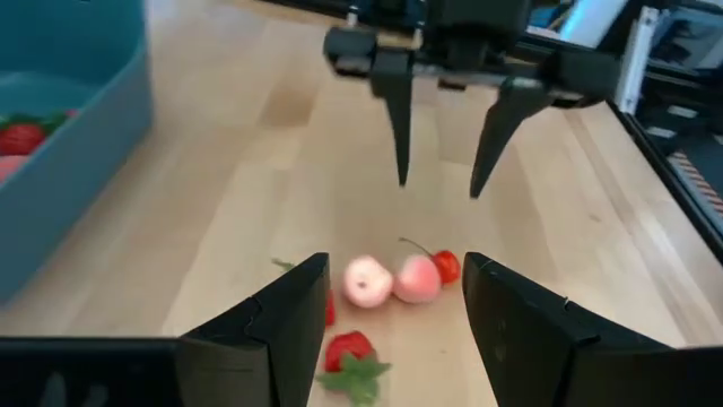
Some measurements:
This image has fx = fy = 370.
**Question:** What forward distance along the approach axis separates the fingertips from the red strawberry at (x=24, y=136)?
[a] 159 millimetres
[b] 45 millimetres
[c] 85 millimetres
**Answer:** [a] 159 millimetres

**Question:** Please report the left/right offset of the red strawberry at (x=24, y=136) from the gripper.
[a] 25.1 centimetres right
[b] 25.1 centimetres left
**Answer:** [b] 25.1 centimetres left

